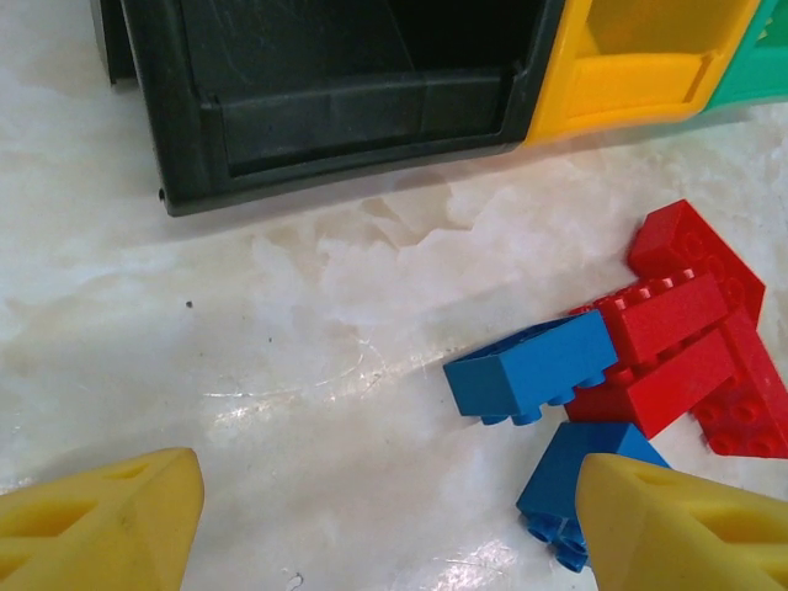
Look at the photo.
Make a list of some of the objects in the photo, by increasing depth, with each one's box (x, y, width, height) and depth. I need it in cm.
- black plastic bin: [92, 0, 472, 215]; 11.1 cm
- blue toy brick: [444, 310, 174, 115]; 14.5 cm
- blue toy brick: [517, 422, 153, 151]; 16.2 cm
- red toy brick: [565, 329, 171, 109]; 16.8 cm
- red toy brick: [582, 270, 146, 96]; 17.7 cm
- yellow plastic bin: [527, 0, 233, 143]; 17.7 cm
- red toy brick: [693, 309, 95, 149]; 19.9 cm
- red toy brick: [628, 199, 137, 126]; 21.4 cm

